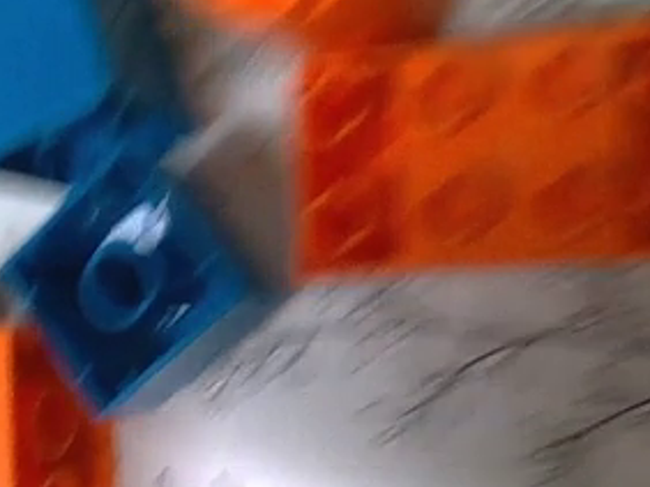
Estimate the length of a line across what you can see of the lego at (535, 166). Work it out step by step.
Real size ≈ 3.1 cm
Opposite edges: (522, 35), (545, 262)
Size in the image = √((545 - 522)² + (262 - 35)²) = 228 px
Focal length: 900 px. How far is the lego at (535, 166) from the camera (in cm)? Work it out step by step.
Depth = focal length · real size / size in the image = 900 · 3.1 / 228 = 12.2 cm
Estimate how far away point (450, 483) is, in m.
0.148
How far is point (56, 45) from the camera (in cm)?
13.4
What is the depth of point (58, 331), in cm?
14.5
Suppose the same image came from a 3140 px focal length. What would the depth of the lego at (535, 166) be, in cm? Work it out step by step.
Depth = focal length · real size / size in the image = 3140 · 3.1 / 228 = 42.7 cm
